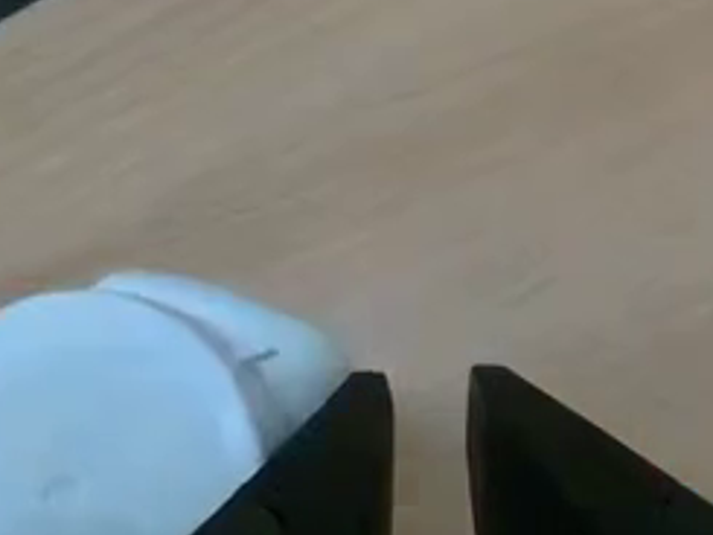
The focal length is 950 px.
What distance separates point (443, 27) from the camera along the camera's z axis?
0.575 ft

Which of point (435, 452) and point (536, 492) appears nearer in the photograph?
point (536, 492)

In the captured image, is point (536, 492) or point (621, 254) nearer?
point (536, 492)

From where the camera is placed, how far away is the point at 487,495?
0.10 m

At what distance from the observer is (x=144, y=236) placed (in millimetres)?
175

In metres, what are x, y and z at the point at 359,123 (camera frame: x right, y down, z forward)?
(0.000, -0.027, 0.174)

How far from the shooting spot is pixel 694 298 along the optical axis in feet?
0.53

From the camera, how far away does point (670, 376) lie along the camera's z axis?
0.526 ft

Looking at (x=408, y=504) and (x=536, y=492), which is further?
(x=408, y=504)

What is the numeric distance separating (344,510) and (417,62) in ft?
0.39

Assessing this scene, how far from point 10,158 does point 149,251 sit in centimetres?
3.4

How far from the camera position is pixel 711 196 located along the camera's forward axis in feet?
0.54

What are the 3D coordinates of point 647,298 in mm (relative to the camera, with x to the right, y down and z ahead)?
(50, 5, 163)

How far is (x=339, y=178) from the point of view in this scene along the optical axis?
0.17 metres

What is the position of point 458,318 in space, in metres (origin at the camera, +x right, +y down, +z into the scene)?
(0.018, 0.009, 0.166)

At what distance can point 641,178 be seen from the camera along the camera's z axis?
0.17 metres

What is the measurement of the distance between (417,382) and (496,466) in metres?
0.07

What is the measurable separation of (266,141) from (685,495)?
0.386 ft

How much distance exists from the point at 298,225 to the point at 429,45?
4.2 cm

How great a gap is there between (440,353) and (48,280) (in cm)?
7.4

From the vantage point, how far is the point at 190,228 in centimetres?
17.5
